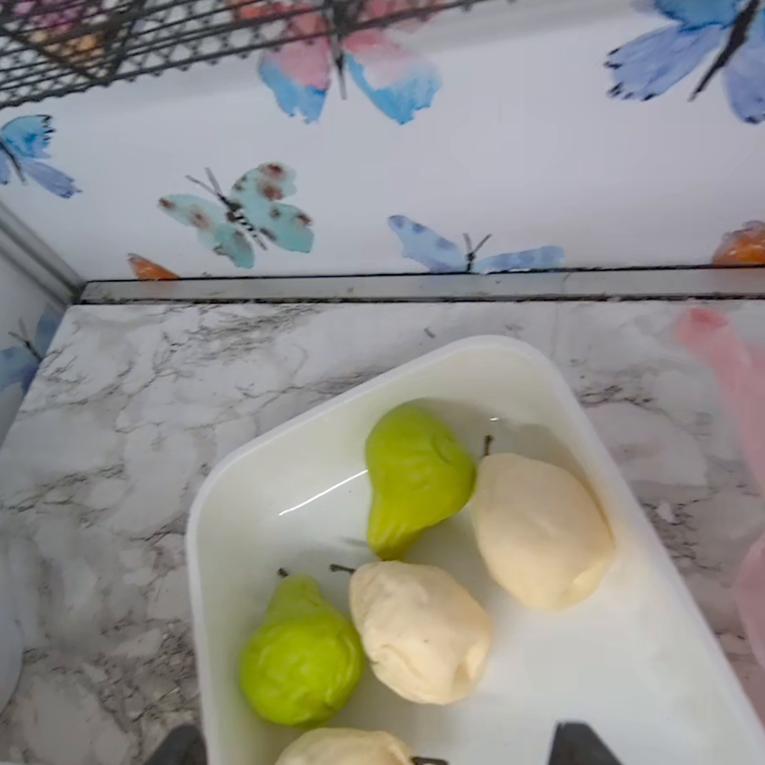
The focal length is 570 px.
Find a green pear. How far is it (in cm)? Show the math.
Position in the image: (421, 465)
Opposite edges: (368, 436), (437, 522)
Size in the image = √((437 − 368)² + (522 − 436)²) = 110 px
Actual size ≈ 6.5 cm
Distance = focal length × actual size / size in the image = 570 × 6.5 / 110 = 33.7 cm
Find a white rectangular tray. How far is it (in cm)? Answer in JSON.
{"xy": [618, 663], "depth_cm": 31.5}
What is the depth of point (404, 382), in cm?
35.6
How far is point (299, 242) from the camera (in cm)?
50.7
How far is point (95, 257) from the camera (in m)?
0.602
